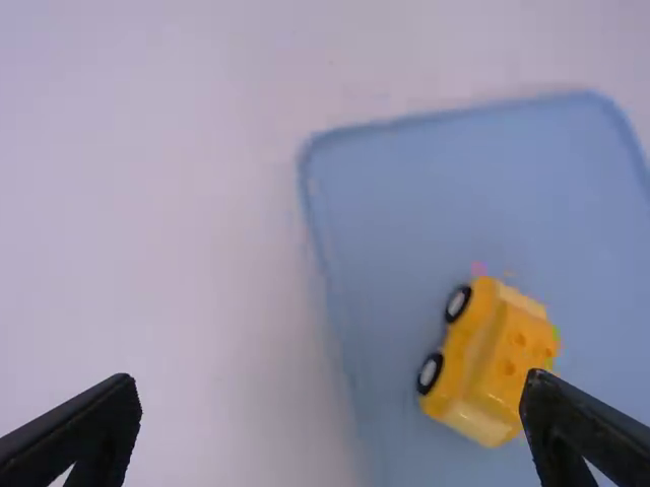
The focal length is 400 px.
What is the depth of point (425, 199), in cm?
28.4
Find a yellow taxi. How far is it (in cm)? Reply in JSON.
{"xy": [490, 380], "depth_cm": 20.3}
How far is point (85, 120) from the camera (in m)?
0.275
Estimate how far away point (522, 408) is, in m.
0.095
